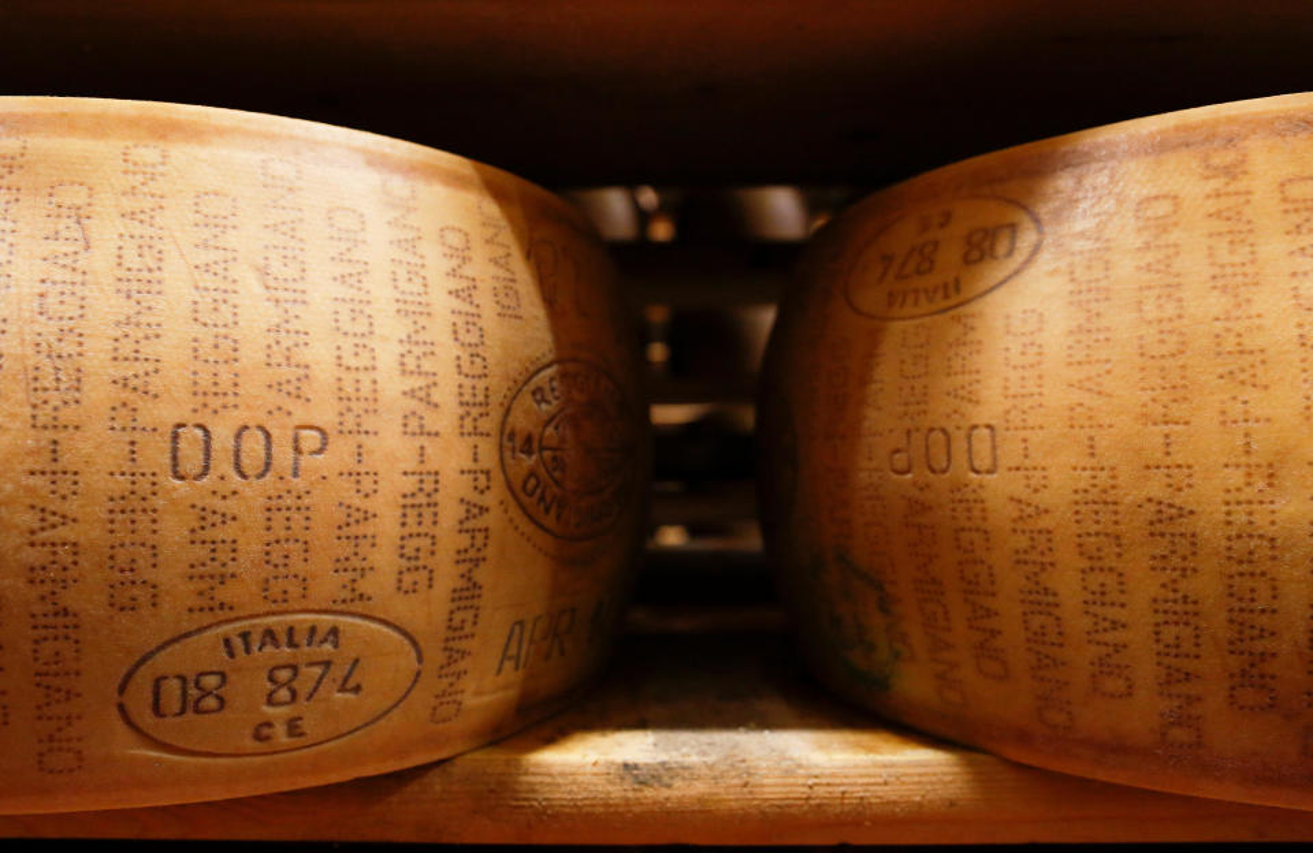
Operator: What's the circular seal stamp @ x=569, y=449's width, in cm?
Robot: 6.7 cm
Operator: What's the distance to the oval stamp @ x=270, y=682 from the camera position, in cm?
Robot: Depth: 28.9 cm.
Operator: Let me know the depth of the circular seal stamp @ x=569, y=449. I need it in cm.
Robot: 34.7 cm or so.
